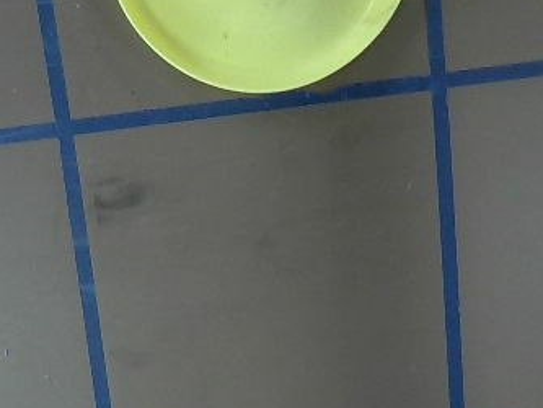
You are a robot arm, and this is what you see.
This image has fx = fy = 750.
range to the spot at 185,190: 48.1 centimeters
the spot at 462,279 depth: 51.0 centimeters
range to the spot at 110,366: 48.6 centimeters
